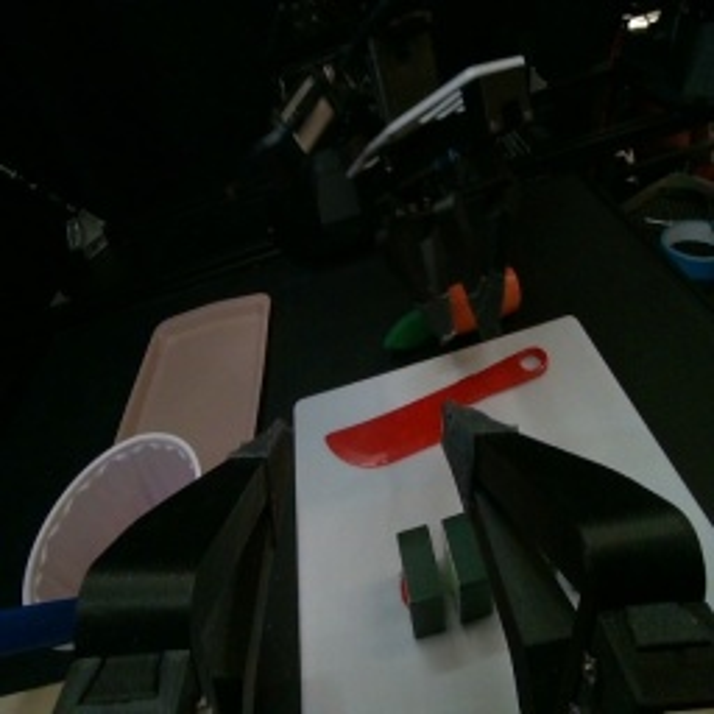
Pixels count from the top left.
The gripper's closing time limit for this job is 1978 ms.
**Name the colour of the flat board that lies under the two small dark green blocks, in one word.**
White

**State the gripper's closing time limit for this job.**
1978 ms

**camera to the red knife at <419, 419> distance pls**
13.3 inches.

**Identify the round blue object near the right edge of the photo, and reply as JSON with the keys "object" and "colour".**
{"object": "roll of tape", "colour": "blue"}

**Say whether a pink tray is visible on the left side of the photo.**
Yes, there is a pink tray on the left side.

